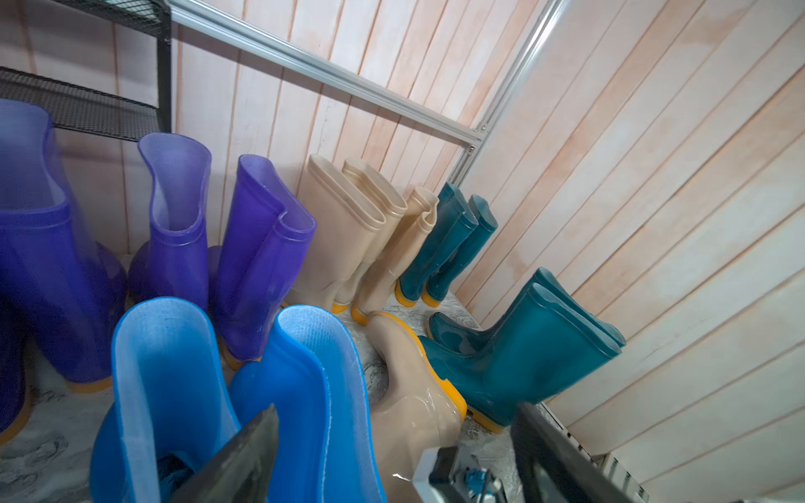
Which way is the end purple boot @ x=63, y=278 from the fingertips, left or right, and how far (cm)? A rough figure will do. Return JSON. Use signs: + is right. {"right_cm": -26}
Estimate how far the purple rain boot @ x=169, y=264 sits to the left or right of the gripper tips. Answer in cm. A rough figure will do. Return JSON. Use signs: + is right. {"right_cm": -20}
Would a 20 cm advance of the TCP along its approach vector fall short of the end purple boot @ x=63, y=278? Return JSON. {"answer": false}
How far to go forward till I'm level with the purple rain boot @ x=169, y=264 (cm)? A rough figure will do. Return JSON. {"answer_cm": 16}
